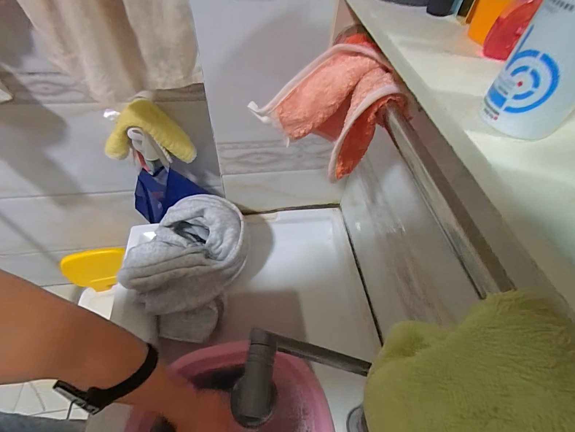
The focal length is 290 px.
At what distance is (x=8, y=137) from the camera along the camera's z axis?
712 millimetres

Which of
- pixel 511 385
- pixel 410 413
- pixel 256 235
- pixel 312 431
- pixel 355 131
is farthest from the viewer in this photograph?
pixel 256 235

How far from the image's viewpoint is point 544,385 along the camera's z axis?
11.9 cm

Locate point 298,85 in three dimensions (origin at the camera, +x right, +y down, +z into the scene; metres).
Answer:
(0.012, -0.144, 0.315)

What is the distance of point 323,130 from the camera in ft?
1.252

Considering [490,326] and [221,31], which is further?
[221,31]

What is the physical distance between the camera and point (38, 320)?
277mm

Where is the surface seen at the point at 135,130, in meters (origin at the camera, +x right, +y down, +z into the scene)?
(-0.337, -0.188, 0.631)

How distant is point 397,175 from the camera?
404 mm

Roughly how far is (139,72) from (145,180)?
35.9cm

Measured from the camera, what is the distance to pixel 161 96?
703 millimetres

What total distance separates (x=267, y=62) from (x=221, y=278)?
37.1 cm

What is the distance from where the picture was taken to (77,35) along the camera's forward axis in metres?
0.421

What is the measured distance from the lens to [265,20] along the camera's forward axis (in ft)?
1.230

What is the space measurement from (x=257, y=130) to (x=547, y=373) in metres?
0.468

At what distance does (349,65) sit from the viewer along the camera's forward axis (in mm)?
290

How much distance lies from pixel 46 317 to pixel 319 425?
427 millimetres

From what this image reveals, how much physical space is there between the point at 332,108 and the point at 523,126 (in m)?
0.203

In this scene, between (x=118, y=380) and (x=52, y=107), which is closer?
(x=118, y=380)

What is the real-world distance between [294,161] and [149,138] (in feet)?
1.153

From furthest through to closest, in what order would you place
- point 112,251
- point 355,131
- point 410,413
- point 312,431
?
point 112,251, point 312,431, point 355,131, point 410,413

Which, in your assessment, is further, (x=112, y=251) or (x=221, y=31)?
(x=112, y=251)

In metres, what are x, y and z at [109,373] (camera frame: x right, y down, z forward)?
(-0.215, 0.190, 0.345)
